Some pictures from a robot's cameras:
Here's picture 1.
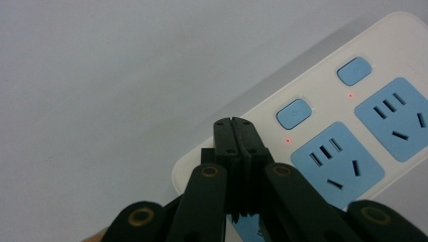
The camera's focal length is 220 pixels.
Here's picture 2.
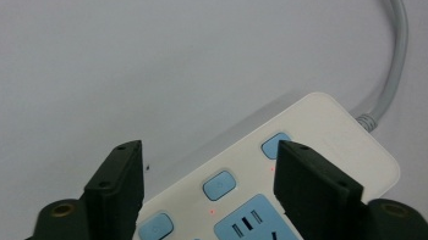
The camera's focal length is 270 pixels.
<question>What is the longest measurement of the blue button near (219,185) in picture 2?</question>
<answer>around 0.017 m</answer>
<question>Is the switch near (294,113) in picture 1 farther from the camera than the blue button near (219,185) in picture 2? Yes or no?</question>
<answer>no</answer>
